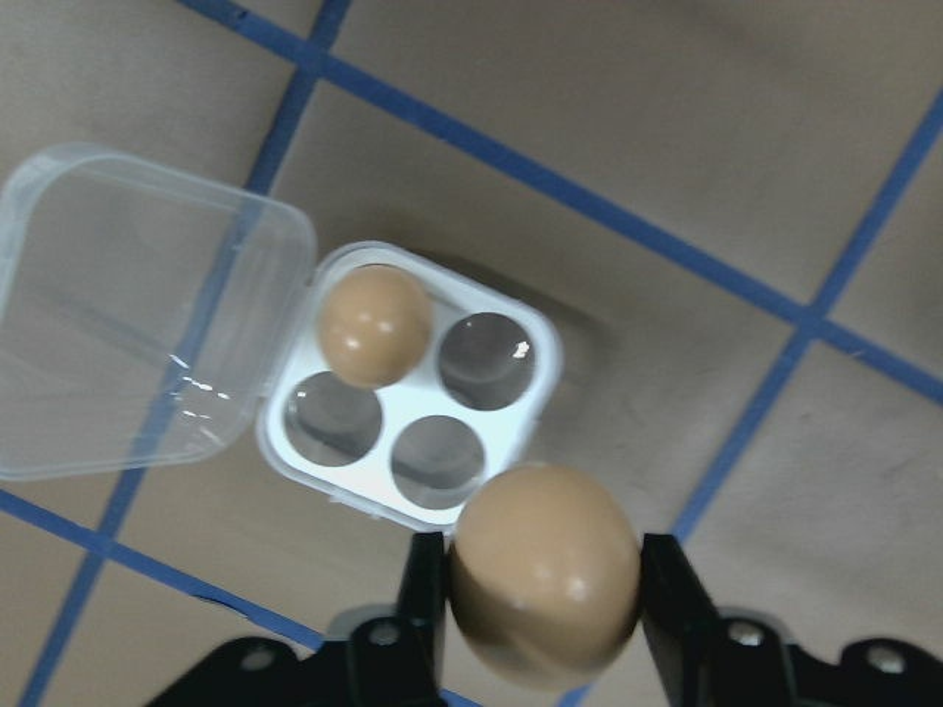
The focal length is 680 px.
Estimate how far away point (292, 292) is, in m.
0.29
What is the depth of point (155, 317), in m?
0.30
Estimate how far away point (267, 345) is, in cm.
29.8
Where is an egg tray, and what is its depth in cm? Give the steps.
Location: (404, 449)
Opposite edges: (294, 340), (525, 444)
Size in pixels = √((525 - 294)² + (444 - 340)²) = 253 px
Real size ≈ 10.0 cm
Depth = focal length × real size / size in pixels = 680 × 10.0 / 253 = 26.9 cm
